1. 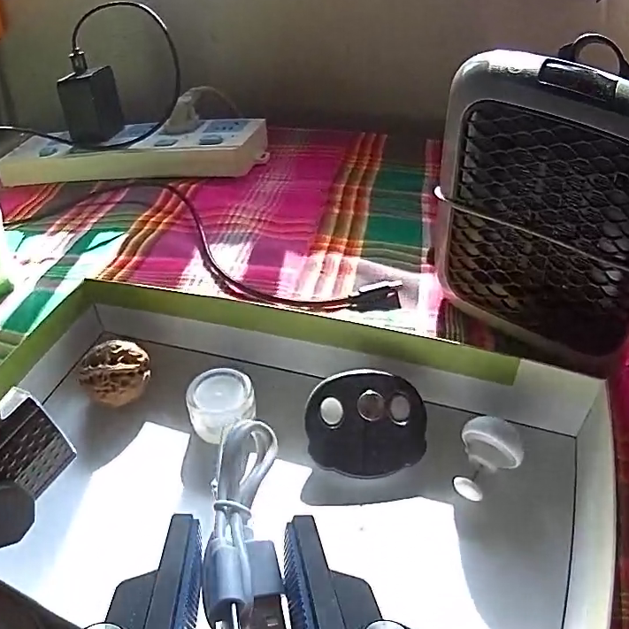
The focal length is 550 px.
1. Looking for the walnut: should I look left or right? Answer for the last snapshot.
left
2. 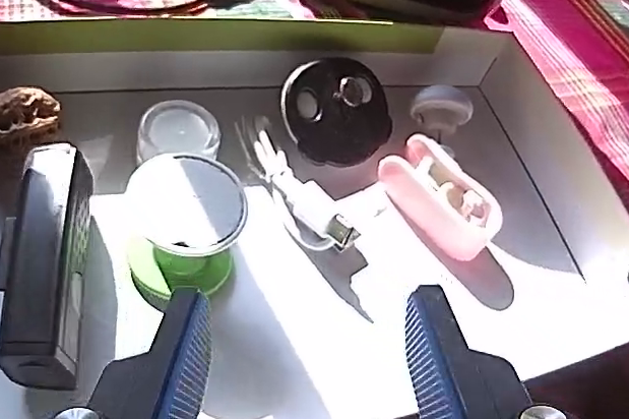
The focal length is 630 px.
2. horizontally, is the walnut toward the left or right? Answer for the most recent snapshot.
left
